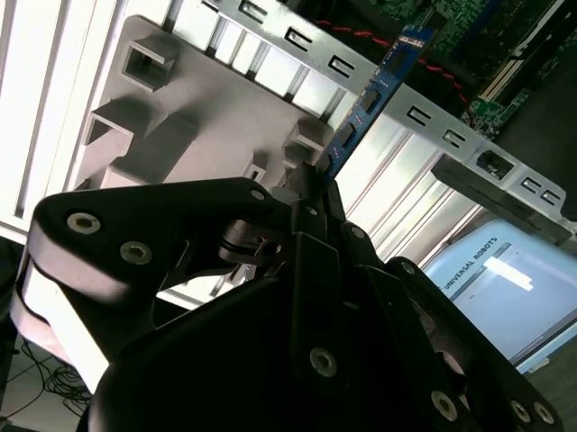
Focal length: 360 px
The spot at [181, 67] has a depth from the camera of 30.6 centimeters.
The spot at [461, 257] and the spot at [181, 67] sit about 33.3 centimeters from each other.
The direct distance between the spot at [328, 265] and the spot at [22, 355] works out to 196.8 centimeters.
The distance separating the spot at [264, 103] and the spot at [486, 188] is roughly 19.6 centimeters.
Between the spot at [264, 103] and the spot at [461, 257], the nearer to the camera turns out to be the spot at [264, 103].
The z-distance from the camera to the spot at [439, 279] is 39.1 centimeters.
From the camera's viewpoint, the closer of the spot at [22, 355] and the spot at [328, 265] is the spot at [328, 265].
